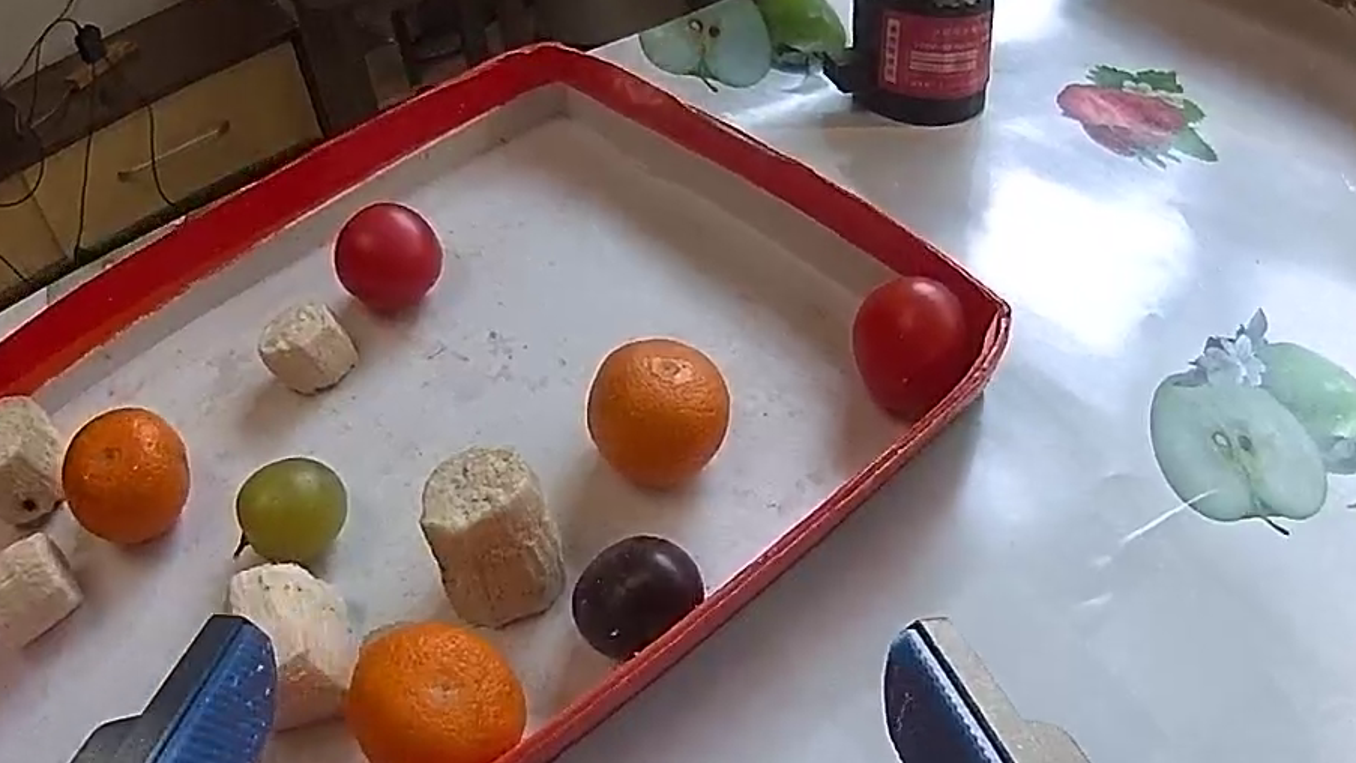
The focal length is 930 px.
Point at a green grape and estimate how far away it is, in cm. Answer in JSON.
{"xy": [289, 508], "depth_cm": 21.5}
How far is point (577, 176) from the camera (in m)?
0.322
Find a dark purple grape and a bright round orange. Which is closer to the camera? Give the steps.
Dark purple grape: at (638, 589), depth ≈ 18.9 cm
Bright round orange: at (439, 705), depth ≈ 16.7 cm
Comparison: 16.7 < 18.9
Closer to the camera: bright round orange
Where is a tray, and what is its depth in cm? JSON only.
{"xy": [589, 209], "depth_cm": 30.8}
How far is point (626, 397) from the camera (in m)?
0.217
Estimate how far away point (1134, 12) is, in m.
0.398
